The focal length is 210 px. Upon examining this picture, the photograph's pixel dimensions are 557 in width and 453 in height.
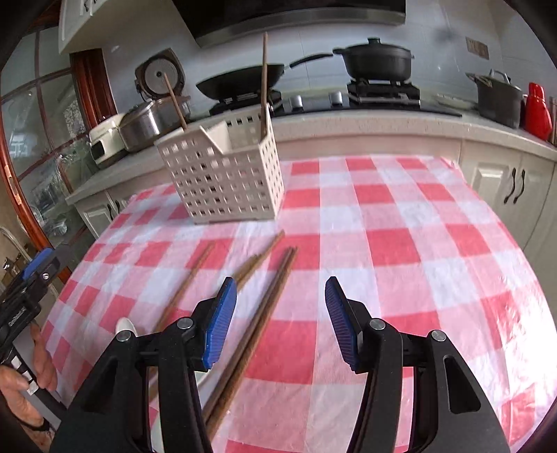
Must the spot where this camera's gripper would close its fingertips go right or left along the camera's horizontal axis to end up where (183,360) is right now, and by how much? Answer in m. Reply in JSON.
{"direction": "left", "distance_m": 0.033}

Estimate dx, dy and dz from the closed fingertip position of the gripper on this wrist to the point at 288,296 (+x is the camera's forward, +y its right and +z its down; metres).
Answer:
(0.070, 0.007, 0.027)

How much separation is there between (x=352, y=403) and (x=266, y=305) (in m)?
0.12

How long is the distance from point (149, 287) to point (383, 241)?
29.8 cm

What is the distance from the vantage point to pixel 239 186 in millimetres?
269

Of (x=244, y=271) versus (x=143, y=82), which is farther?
(x=143, y=82)

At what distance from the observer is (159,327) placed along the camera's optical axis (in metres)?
0.19

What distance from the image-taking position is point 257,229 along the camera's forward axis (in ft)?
0.95

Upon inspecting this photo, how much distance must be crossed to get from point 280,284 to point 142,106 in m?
0.84

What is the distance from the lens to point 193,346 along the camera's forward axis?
6.8 cm

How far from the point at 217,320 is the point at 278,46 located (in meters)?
1.04

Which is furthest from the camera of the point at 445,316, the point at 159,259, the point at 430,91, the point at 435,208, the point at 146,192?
the point at 430,91

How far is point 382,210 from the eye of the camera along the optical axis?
0.27 m

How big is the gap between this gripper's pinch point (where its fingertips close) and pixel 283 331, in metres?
0.07

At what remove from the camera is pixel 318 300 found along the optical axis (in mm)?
189

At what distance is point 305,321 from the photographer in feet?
0.58

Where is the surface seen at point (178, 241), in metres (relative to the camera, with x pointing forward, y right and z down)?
(0.307, -0.158, 0.017)

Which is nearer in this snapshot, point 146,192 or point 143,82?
point 146,192

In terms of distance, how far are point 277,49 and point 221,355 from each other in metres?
1.06

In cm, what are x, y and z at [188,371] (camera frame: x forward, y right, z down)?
(5.3, -2.9, 4.5)

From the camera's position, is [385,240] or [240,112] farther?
[240,112]

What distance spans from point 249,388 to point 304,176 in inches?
13.67

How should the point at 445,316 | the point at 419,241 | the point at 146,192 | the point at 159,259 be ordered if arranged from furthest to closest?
the point at 146,192
the point at 159,259
the point at 419,241
the point at 445,316

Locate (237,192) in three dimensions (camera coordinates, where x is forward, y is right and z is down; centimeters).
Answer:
(27.6, -5.6, -5.0)

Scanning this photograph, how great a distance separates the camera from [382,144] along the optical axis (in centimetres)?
39.7

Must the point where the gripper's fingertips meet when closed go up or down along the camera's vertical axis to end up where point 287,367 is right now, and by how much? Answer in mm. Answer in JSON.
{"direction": "down", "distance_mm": 71}

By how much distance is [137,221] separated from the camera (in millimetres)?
404
